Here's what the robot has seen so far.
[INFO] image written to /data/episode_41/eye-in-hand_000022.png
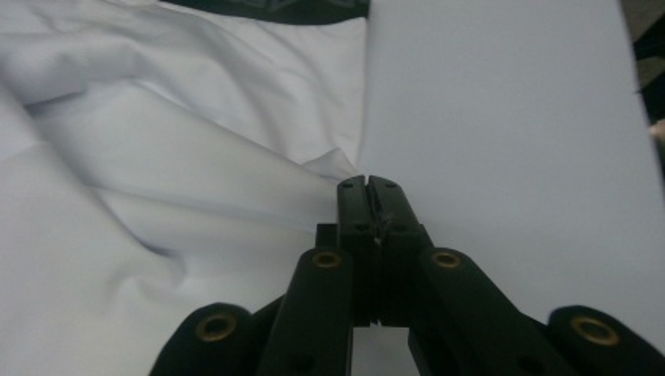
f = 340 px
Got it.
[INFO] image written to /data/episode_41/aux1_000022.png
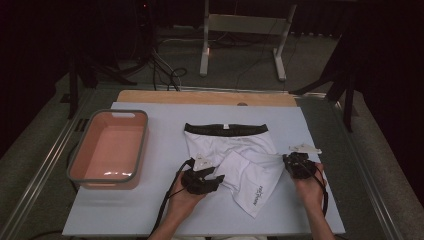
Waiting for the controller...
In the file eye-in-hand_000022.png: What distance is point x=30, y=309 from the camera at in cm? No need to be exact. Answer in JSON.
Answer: {"answer_cm": 10}
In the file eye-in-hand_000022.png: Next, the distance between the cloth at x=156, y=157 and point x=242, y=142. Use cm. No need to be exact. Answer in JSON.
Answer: {"answer_cm": 4}
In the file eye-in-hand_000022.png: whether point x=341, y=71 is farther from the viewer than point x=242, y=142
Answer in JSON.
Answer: {"answer": true}
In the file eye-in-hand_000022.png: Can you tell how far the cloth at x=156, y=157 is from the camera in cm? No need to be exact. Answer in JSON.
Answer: {"answer_cm": 15}
